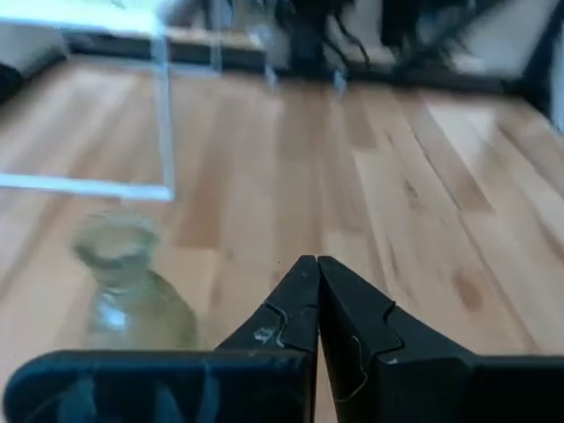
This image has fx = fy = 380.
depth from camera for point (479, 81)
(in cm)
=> 61.7 centimeters
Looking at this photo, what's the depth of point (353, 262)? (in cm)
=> 31.1 centimeters
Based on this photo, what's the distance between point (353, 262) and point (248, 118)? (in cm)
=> 25.6 centimeters
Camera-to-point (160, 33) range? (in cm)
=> 25.7 centimeters
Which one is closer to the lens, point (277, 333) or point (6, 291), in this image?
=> point (277, 333)
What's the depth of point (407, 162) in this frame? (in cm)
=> 43.9 centimeters
